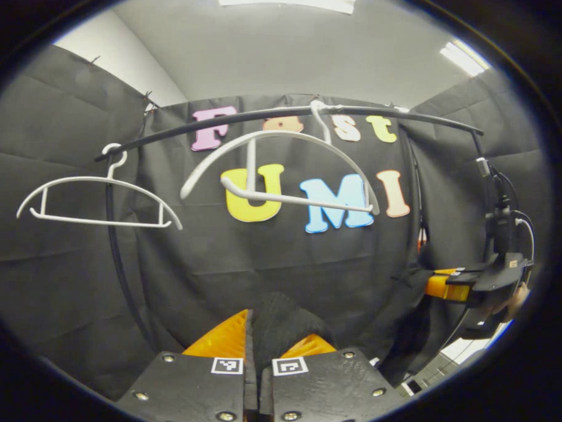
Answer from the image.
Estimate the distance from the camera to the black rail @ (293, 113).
11.8in
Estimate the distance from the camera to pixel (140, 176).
39.2in
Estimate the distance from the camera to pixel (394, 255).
35.6in
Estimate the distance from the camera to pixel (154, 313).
33.7in
